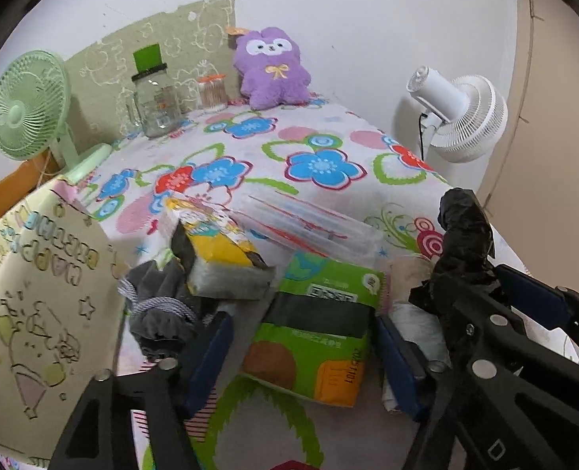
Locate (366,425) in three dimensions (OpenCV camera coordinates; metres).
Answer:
(0.036, 0.090, 0.085)

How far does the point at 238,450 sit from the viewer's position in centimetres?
8.0

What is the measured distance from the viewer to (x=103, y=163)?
370 millimetres

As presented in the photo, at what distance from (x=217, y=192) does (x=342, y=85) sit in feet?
1.749

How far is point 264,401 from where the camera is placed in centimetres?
9.9

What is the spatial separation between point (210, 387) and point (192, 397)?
0.055ft

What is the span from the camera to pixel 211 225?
0.129 meters

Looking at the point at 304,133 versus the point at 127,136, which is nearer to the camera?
the point at 304,133

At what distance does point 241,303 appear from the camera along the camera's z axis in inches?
5.55

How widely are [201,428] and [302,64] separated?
66.4 cm

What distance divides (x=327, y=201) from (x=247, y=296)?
108 mm

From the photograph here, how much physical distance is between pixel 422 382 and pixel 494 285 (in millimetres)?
66

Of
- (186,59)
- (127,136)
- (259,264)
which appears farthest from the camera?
(127,136)

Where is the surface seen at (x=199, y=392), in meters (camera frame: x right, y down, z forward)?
(-0.031, 0.052, 0.066)

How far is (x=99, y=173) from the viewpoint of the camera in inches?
13.22

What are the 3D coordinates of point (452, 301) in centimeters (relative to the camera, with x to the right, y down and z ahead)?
(7.2, 2.8, 8.7)

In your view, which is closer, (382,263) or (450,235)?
(450,235)

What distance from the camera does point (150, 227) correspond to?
0.202 m

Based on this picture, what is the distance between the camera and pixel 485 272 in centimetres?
8.8

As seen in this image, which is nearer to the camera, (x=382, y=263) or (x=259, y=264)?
(x=259, y=264)

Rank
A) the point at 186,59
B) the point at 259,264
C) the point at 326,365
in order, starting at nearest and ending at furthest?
the point at 326,365 < the point at 259,264 < the point at 186,59

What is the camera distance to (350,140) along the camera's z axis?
289 mm

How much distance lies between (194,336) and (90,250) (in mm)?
87
